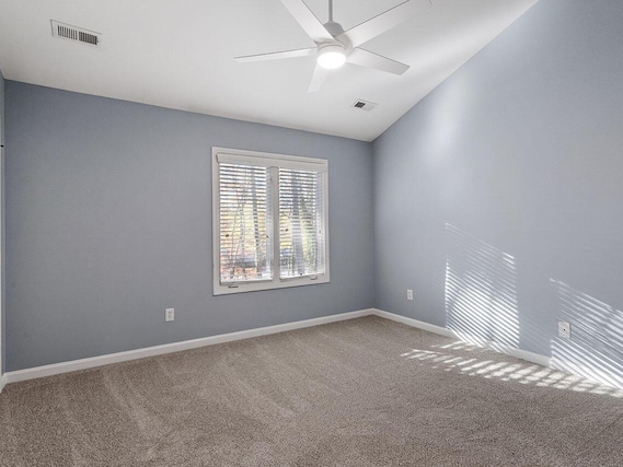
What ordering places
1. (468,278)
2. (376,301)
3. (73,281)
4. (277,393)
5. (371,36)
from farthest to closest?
(376,301) → (468,278) → (73,281) → (277,393) → (371,36)

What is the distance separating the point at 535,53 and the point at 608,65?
24.4 inches

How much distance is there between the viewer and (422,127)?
169 inches

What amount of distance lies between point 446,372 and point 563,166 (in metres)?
2.03

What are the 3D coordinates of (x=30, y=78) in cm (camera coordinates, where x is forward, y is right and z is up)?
(287, -239, 132)

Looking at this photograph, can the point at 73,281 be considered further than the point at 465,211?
No

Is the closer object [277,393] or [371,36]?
[371,36]

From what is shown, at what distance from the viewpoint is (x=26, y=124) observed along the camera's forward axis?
115 inches

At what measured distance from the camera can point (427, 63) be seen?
3601 millimetres

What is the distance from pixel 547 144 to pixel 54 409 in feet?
14.6

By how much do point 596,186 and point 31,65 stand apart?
4.64 meters

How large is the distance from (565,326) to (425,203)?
6.29 ft

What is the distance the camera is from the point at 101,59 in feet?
9.26

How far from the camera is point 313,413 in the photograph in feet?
7.54

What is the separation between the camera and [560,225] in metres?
2.99

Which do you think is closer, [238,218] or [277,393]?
[277,393]

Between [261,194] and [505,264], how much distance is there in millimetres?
2733

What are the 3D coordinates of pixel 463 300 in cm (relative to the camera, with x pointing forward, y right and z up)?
(381, 168, -74)

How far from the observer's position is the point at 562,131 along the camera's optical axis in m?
2.97

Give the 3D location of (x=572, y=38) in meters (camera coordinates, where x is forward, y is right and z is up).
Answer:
(2.87, 2.16, 1.62)

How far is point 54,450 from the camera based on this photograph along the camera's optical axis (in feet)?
6.33

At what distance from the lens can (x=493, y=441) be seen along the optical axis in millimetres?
1977

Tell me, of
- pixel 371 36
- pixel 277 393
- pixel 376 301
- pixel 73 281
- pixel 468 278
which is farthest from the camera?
pixel 376 301
